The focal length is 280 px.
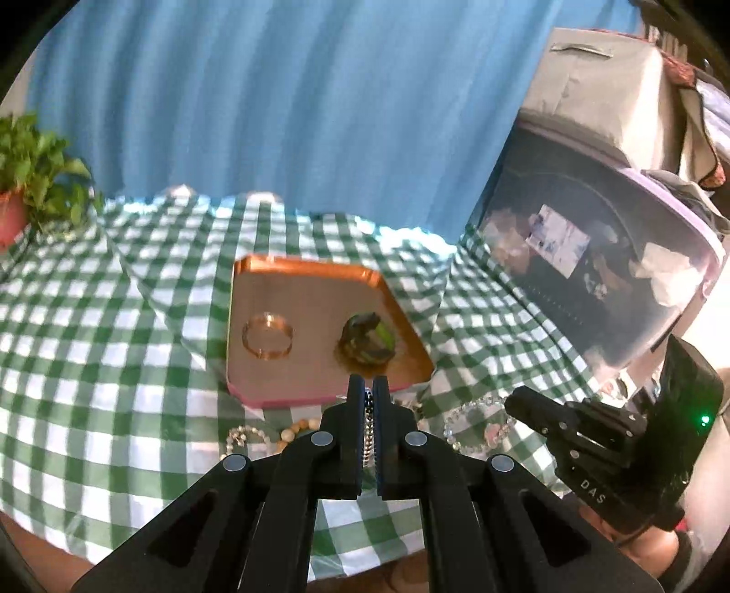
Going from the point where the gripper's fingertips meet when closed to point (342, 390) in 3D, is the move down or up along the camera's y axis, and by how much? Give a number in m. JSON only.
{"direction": "down", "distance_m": 0.057}

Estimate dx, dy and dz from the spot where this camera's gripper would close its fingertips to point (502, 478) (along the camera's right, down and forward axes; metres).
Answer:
(0.036, 0.009, -0.074)

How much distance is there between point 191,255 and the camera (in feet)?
1.251

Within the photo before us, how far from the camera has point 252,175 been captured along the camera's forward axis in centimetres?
54.6

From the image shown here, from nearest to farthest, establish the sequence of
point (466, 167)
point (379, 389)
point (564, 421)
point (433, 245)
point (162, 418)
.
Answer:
point (379, 389) < point (564, 421) < point (162, 418) < point (466, 167) < point (433, 245)

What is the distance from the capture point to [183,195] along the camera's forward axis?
52.0 centimetres

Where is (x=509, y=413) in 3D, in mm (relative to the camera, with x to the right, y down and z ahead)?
(108, 79, 181)

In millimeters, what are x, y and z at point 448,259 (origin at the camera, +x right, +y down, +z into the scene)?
(202, -120, 660)

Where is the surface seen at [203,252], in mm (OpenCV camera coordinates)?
(-266, -91, 397)

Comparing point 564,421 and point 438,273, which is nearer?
point 564,421

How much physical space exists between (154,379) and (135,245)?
0.286 metres

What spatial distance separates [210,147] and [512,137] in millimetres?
748

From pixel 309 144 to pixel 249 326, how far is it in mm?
391

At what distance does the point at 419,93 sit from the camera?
442mm

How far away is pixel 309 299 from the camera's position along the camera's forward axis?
0.407 meters

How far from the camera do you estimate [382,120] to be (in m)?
0.477

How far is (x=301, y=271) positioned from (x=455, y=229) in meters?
0.443

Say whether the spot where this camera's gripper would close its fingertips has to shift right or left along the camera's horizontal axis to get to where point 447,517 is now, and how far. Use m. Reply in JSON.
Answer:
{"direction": "right", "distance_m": 0.018}

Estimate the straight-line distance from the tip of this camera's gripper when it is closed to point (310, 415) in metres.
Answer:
0.163

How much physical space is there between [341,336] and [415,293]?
0.208 m

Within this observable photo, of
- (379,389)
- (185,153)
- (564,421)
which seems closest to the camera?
(379,389)

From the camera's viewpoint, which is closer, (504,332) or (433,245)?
(504,332)

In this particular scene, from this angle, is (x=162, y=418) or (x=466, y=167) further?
(x=466, y=167)

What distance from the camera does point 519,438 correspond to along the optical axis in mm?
316

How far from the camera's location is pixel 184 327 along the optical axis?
0.925 ft

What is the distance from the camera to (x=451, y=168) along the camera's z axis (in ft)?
1.960

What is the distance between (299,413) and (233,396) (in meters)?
0.070
